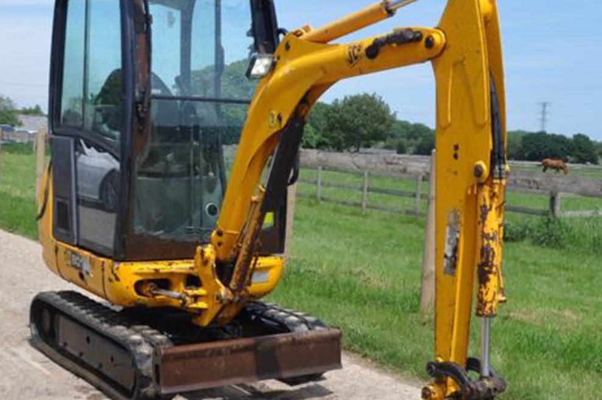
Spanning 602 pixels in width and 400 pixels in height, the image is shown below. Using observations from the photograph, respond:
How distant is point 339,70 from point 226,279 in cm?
165

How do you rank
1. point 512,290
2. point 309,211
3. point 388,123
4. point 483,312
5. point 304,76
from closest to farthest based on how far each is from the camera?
point 483,312
point 304,76
point 512,290
point 309,211
point 388,123

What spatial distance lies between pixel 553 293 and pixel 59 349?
671cm

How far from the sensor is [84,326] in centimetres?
645

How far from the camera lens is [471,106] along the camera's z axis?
4464mm

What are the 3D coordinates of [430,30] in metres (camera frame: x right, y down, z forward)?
(0.62, -0.81, 4.62)

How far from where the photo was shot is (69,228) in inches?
264

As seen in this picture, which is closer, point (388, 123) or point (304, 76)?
point (304, 76)

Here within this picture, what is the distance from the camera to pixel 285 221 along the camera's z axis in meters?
6.61

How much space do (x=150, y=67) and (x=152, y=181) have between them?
2.39 feet

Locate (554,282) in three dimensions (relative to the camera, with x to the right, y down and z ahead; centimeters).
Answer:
(329, 107, 1268)

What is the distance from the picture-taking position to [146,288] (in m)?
6.04

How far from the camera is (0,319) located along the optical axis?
808 centimetres

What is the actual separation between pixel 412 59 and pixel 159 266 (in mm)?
2263

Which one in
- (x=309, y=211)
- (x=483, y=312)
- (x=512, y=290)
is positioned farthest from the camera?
(x=309, y=211)

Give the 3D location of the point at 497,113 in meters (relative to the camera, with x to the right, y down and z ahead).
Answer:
(0.91, -0.40, 4.48)

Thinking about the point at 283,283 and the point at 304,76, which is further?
the point at 283,283

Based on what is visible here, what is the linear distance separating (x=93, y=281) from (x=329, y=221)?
13.3 meters

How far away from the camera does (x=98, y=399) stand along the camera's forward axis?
19.9 ft

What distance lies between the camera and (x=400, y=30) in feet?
15.5

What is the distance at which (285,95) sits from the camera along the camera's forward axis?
5.45 m

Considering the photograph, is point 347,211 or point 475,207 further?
point 347,211

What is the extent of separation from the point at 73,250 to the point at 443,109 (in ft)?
10.2
